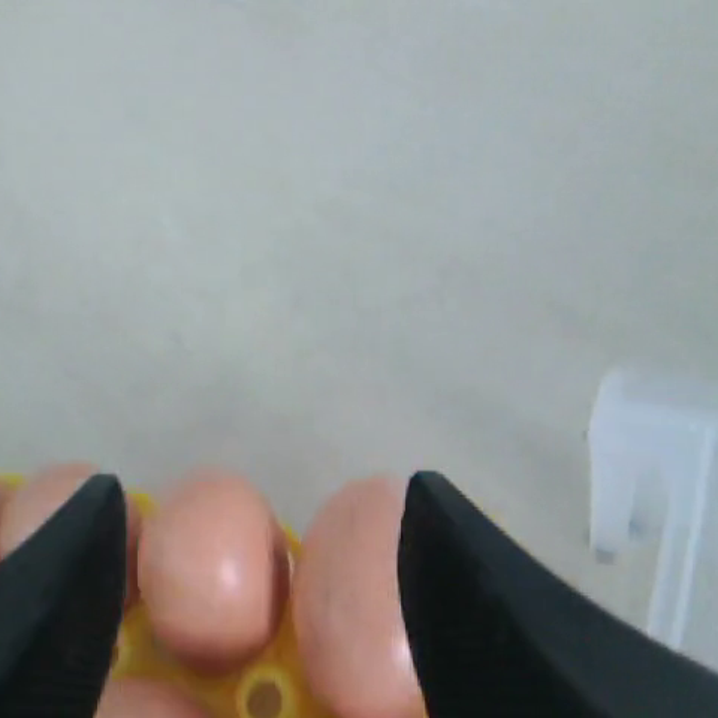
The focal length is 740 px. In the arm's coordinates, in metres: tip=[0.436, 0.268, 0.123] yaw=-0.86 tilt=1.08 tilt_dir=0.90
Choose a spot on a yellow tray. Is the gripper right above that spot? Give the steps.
Yellow tray: at (269, 688)
Spot straight below the gripper: (355, 681)
Gap right in the image: about -0.025 m
Gap up in the image: about 0.005 m
Image right, in the arm's axes = (cos(yaw), sin(yaw)) = (cos(-0.86), sin(-0.86)) = (0.652, -0.758)
Image up, in the arm's axes = (-sin(yaw), cos(yaw)) = (0.758, 0.652)
Move = gap right * image right + gap up * image up = -0.025 * (0.652, -0.758) + 0.005 * (0.758, 0.652) = (-0.013, 0.022) m
Goal = tip + move = (0.436, 0.268) + (-0.013, 0.022) = (0.423, 0.290) m
Length of the move = sqrt((-0.013)^2 + 0.022^2) = 0.026 m
Lined up (within 0.02 m)? 0.026 >= 0.02, so no
